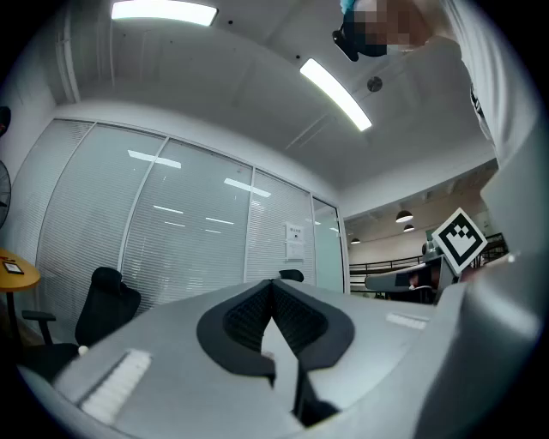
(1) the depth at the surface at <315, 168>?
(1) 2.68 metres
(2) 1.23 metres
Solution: 1
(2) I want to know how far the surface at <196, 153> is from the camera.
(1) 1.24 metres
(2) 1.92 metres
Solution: 1
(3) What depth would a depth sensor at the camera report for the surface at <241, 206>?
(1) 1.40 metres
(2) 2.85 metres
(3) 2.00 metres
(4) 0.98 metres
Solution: 1
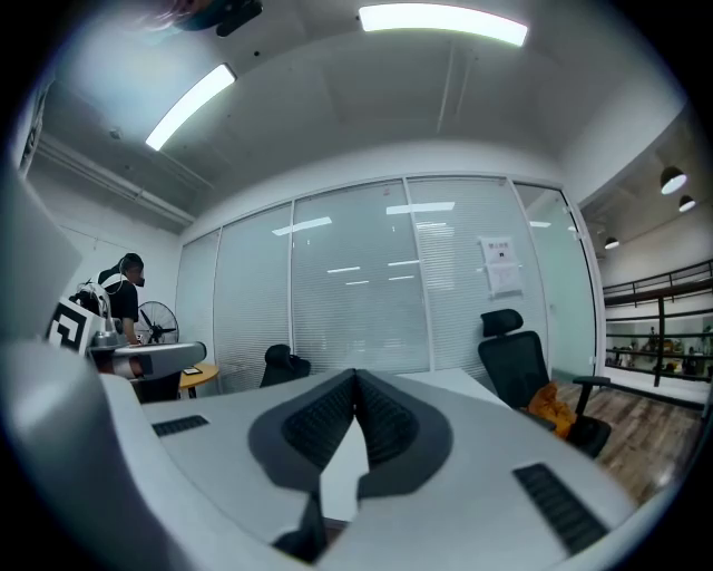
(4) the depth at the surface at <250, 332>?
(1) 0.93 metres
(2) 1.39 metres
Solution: 2
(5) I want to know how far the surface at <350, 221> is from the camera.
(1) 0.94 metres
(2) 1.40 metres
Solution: 2
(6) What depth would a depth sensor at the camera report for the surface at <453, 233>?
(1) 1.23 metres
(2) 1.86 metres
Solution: 1
